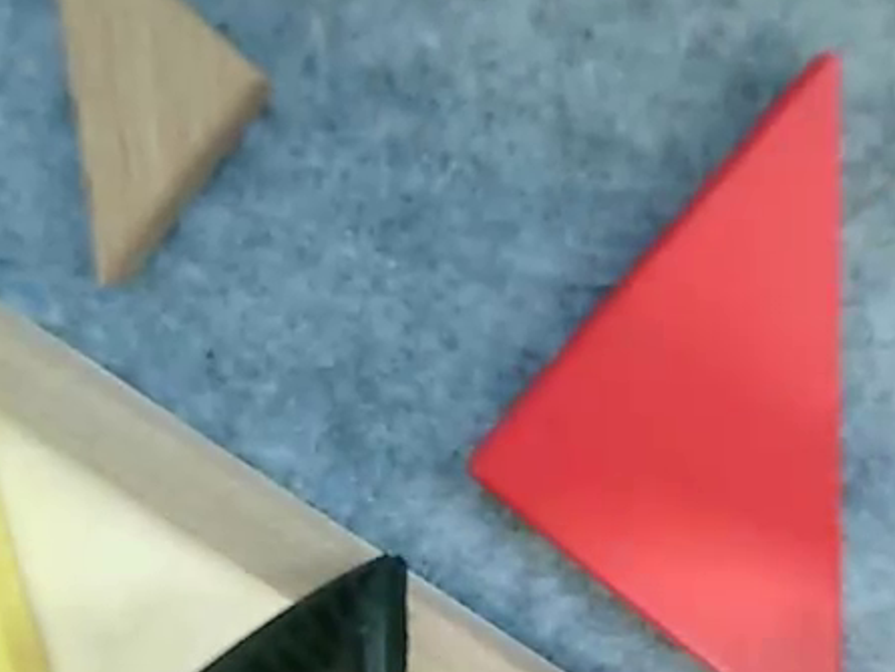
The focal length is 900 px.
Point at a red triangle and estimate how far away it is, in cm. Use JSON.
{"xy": [723, 435], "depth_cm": 12.1}
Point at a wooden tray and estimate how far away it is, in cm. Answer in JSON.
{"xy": [161, 461], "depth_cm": 12.2}
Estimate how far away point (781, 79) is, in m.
0.120
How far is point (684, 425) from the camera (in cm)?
12.1
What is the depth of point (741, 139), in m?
0.119
